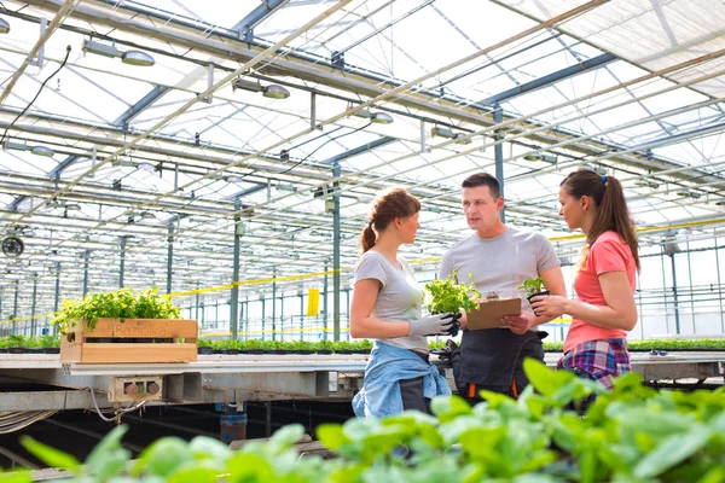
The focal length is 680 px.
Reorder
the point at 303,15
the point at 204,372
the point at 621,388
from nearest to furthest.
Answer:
1. the point at 621,388
2. the point at 204,372
3. the point at 303,15

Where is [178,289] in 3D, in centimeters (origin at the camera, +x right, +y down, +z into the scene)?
(-927, 240, 3416)

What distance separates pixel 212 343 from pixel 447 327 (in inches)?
296

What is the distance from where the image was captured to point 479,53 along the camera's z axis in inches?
270

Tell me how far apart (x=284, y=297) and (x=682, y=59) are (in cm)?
2608

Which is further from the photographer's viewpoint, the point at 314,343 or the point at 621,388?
the point at 314,343

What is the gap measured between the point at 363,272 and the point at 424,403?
0.47 meters

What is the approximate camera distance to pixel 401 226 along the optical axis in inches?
93.4

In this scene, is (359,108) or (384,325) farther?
(359,108)

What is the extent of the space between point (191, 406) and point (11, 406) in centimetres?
293

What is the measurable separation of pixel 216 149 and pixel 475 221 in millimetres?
9235

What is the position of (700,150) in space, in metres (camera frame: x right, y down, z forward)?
(6.13, -1.65, 12.32)

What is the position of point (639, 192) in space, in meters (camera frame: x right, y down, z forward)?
(6.10, -1.08, 14.93)

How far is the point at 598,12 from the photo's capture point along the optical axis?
6.25m

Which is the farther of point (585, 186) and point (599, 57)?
point (599, 57)

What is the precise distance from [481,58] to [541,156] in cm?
321

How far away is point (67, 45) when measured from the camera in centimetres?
708

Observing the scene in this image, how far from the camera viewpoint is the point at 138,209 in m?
15.3

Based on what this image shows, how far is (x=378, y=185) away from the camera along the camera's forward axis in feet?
45.4

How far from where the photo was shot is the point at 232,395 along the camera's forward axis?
321cm

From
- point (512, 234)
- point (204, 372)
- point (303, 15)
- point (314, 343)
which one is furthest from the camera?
point (314, 343)

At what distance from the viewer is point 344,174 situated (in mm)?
12555

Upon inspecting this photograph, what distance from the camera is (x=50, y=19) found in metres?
6.66
